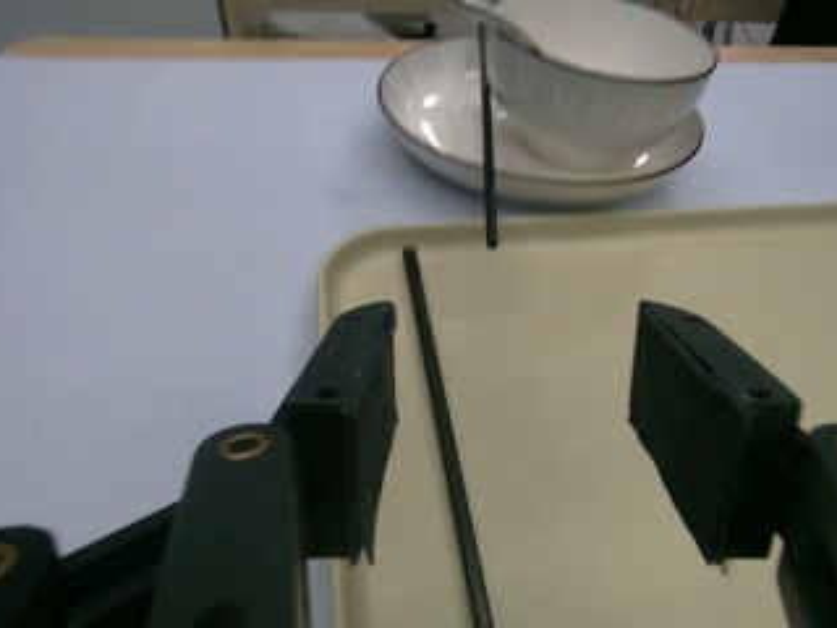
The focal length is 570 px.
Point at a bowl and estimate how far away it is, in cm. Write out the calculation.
Position in the image: (595, 98)
Edge pixels: (490, 85), (704, 85)
Apparent size = 704 - 490 = 214 px
Physical size ≈ 10.0 cm
Depth = focal length * physical size / apparent size = 570 * 10.0 / 214 = 26.6 cm
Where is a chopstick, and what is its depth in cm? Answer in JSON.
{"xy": [440, 412], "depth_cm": 19.3}
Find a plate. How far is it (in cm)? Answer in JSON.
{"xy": [430, 92], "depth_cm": 35.0}
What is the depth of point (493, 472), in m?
0.181
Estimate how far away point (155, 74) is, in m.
0.368
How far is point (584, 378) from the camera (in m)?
0.213
